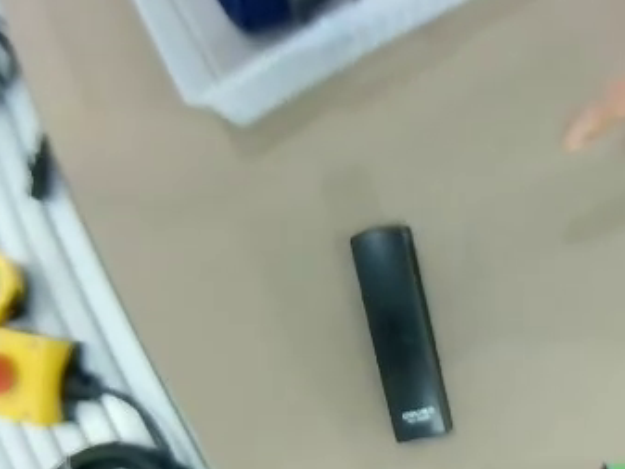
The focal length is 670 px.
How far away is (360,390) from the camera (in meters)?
0.374

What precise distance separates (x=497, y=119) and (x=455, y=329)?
127 mm

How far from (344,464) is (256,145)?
198 millimetres

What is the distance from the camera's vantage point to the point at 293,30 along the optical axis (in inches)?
16.67

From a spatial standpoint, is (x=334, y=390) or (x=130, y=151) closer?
(x=334, y=390)

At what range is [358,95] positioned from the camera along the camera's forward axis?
40.6cm

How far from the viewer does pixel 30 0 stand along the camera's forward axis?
0.479 m

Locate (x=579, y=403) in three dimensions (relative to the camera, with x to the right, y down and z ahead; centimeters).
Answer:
(14.8, 9.4, 34.7)

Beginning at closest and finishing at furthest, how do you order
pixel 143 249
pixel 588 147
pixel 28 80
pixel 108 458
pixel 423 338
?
1. pixel 423 338
2. pixel 588 147
3. pixel 143 249
4. pixel 28 80
5. pixel 108 458

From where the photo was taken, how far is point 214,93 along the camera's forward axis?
0.343 metres

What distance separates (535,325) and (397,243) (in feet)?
0.322

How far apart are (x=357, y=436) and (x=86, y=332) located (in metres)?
0.298

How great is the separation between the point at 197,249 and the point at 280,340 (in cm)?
7.7

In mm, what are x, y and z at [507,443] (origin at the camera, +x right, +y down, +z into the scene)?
(107, 117, 352)

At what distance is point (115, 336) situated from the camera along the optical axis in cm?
55.7

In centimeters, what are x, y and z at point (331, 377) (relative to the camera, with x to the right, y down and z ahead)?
(1.0, 8.1, 37.9)

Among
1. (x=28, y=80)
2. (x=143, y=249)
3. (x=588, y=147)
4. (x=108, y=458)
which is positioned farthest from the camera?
(x=108, y=458)

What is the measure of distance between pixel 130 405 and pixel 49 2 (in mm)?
330

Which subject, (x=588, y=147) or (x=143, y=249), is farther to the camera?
(x=143, y=249)

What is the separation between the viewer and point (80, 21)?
463 mm

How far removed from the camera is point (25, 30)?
18.66 inches

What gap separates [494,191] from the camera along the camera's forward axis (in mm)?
378

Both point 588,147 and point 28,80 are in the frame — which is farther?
point 28,80
